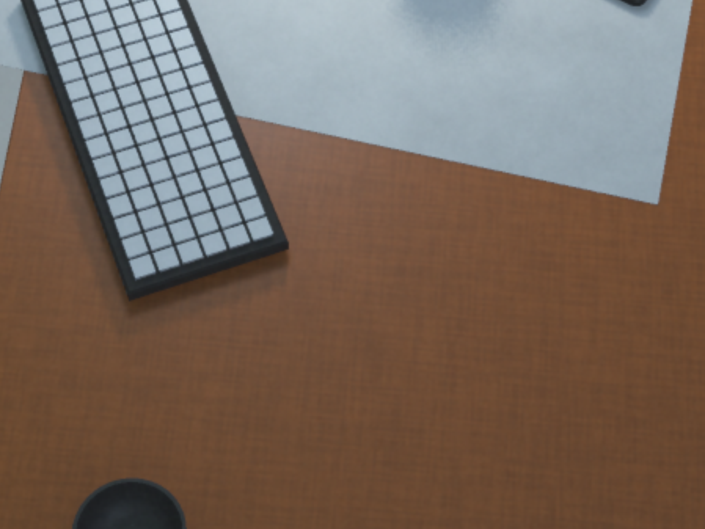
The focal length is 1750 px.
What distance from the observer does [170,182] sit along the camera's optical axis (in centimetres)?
136.8

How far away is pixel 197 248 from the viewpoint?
1.342 metres

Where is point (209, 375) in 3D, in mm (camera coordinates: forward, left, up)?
(1312, 107, -84)

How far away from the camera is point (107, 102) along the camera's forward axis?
140.1 centimetres

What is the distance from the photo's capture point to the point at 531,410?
1.306 m

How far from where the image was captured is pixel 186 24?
143.8cm

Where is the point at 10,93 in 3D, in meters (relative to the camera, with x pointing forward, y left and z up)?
(2.422, 0.475, 0.238)

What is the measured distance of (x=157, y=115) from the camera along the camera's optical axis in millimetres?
1397

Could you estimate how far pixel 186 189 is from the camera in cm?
136.6

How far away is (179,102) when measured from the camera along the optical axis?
4.602 feet

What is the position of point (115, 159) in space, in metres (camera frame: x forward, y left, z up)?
(1.380, 0.188, 0.083)

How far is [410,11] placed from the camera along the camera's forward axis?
147.1cm
